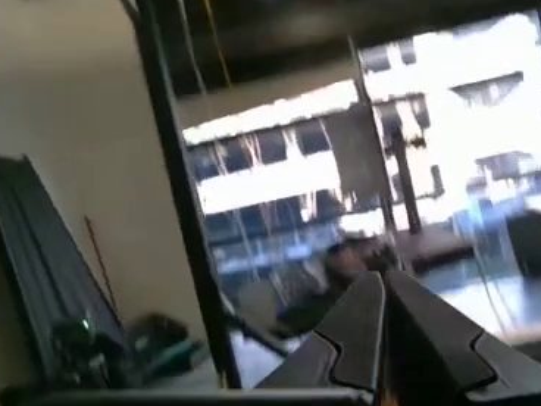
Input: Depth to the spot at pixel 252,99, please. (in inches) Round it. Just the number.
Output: 156
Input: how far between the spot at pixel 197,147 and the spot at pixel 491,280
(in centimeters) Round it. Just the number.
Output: 276
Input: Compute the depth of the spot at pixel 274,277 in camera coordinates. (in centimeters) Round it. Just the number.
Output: 184
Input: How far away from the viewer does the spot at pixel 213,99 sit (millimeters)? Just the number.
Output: 3995
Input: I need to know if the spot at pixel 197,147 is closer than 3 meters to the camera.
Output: no
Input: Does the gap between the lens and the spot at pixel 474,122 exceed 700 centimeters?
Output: no
